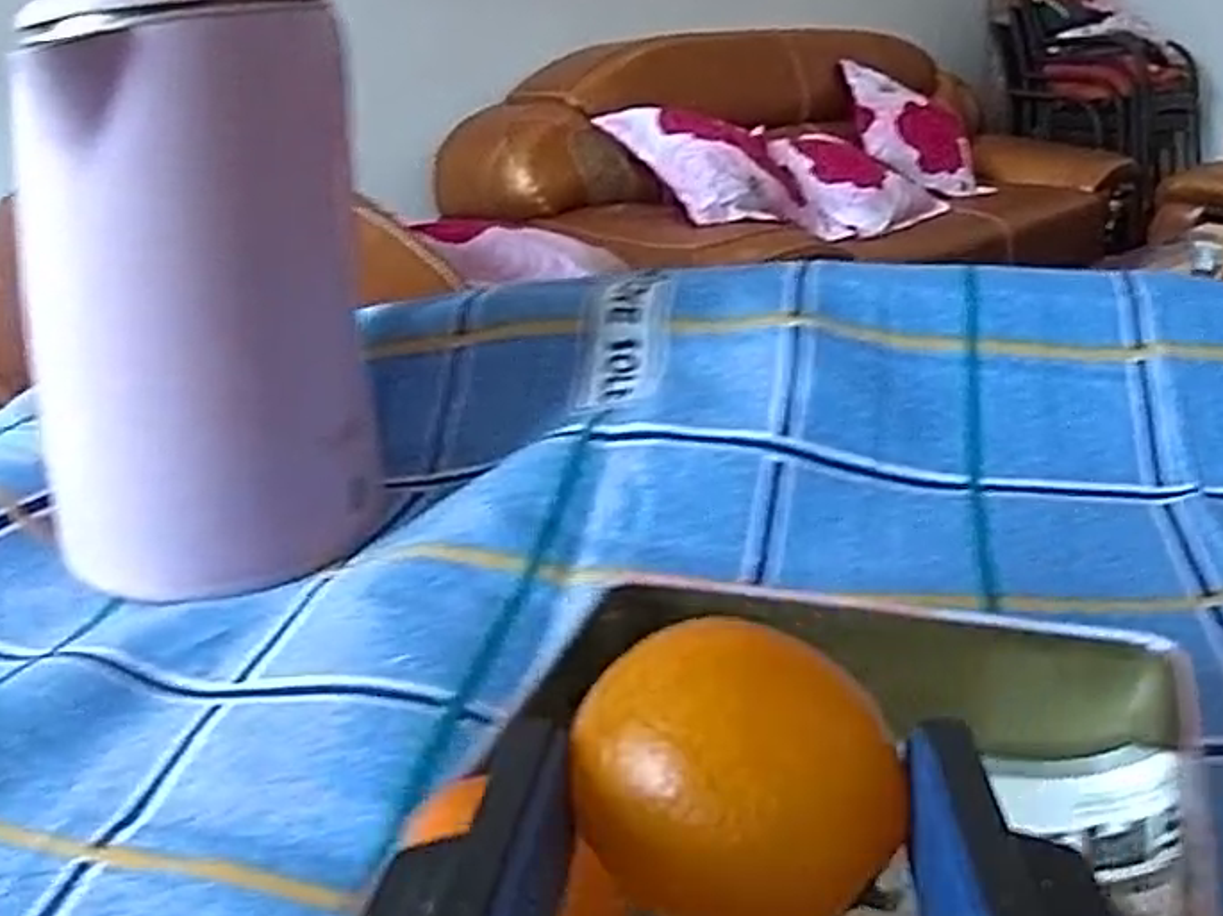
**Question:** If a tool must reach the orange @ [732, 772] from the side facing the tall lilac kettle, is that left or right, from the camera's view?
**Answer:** left

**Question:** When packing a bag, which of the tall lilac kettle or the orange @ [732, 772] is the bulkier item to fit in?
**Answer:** the tall lilac kettle

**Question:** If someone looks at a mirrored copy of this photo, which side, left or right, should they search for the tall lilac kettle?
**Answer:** right

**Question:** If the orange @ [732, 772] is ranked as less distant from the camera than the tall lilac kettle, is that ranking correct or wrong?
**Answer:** correct

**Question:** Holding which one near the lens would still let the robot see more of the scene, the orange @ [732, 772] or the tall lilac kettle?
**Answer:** the orange

